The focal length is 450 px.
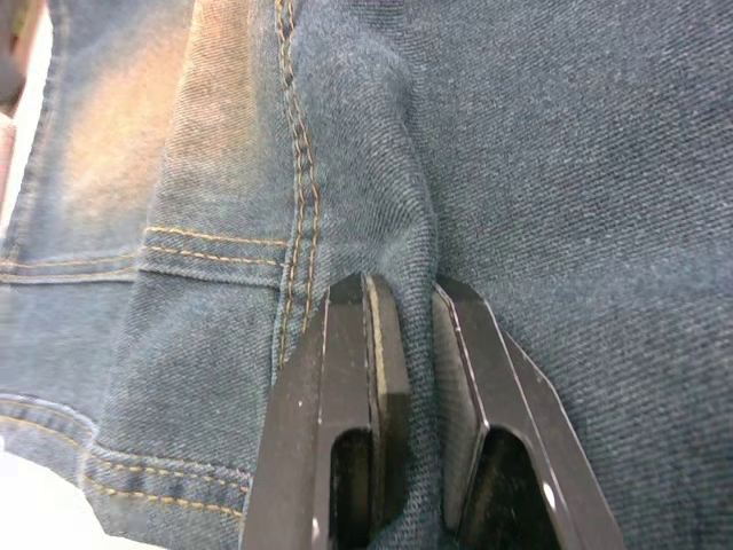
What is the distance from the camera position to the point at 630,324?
0.236 ft

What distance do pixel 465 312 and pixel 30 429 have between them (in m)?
0.145

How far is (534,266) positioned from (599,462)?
1.44 inches

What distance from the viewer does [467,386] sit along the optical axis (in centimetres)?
6.3

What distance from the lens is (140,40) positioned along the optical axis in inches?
7.72

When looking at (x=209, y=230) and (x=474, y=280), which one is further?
(x=209, y=230)

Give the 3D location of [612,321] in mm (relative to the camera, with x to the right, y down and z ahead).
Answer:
(41, 8, 74)

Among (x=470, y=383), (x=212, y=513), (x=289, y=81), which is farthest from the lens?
(x=289, y=81)

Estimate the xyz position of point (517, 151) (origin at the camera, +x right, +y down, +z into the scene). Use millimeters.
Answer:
(32, -26, 95)

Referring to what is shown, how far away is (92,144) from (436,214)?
6.87 inches

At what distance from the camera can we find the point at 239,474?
8.9cm

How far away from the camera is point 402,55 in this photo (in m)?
0.111

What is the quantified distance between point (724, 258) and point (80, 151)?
234 millimetres

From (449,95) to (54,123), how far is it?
0.211 meters

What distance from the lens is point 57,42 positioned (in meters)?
0.259

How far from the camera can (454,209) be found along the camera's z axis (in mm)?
98

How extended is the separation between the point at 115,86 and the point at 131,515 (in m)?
0.185

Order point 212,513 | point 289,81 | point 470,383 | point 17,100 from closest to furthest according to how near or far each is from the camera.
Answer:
point 470,383
point 212,513
point 289,81
point 17,100

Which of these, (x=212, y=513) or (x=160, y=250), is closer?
(x=212, y=513)

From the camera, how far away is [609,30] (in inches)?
3.60

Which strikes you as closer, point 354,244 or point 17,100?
point 354,244

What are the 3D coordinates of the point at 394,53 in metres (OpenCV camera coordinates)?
(0.007, -0.054, 0.110)

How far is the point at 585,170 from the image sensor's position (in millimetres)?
87
